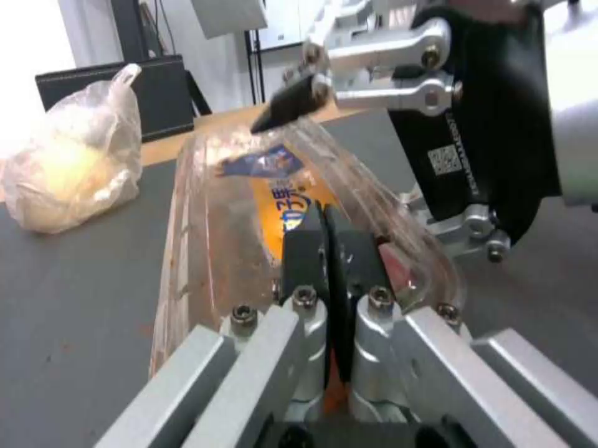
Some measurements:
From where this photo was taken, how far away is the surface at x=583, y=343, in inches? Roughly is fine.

Approximately 4 in.

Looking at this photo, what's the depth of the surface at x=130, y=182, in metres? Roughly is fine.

Approximately 0.28 m.

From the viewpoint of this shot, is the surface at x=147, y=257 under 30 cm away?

Yep.

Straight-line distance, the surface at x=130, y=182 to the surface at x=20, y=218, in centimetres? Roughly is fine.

Approximately 8 cm.

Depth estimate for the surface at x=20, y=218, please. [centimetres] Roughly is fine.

Approximately 23 cm.

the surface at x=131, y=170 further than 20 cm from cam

Yep.

